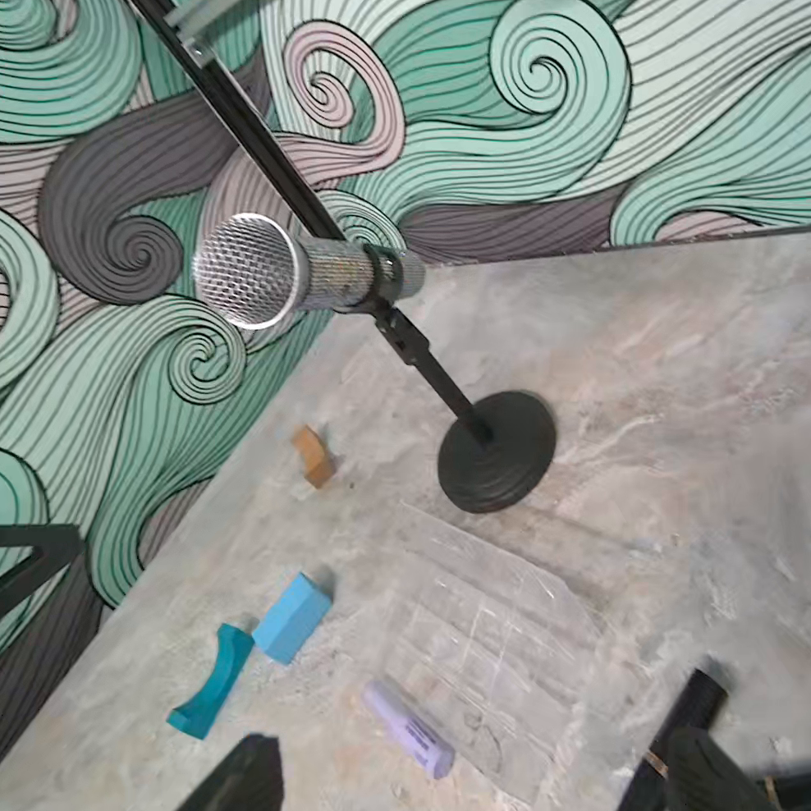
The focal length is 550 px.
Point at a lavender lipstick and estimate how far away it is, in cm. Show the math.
Position in the image: (408, 731)
Edges: (366, 687), (449, 770)
Apparent span = √((449 − 366)² + (770 − 687)²) = 117 px
Physical span ≈ 7.7 cm
Depth = focal length × physical span ÷ apparent span = 550 × 7.7 ÷ 117 = 36.2 cm
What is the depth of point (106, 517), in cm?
62.7
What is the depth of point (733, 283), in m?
0.42
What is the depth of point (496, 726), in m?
0.33
